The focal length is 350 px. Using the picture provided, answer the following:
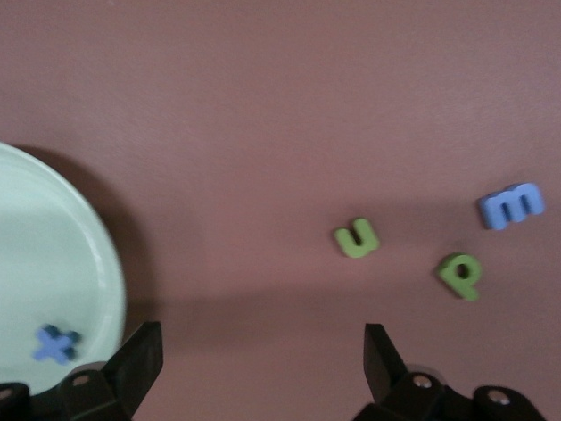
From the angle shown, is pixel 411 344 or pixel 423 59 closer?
pixel 423 59

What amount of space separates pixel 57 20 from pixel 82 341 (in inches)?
8.56

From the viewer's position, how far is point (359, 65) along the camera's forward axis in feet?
0.755

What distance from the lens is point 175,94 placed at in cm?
23.2

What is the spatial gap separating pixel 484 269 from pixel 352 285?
0.315 ft

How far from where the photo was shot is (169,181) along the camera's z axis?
23.8 centimetres

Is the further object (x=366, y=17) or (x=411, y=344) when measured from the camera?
(x=411, y=344)

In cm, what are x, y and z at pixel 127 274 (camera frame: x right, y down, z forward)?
(-10.8, 4.5, 24.4)

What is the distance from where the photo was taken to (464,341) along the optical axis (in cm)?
25.0

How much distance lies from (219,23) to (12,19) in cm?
13.5

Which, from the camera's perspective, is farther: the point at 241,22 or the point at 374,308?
the point at 374,308

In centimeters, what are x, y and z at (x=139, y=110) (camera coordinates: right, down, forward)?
(-9.5, -6.8, 23.3)

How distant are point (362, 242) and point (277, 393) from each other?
130 mm

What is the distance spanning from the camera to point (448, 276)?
0.237 m

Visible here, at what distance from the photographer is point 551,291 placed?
24.7cm

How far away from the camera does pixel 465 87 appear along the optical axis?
232 millimetres

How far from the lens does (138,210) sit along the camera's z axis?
0.787ft

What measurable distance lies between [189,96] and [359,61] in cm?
11.6

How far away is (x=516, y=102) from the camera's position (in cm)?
23.2

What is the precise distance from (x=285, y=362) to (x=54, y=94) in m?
0.245

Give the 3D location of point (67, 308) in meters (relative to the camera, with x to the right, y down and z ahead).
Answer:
(-0.150, 0.069, 0.243)
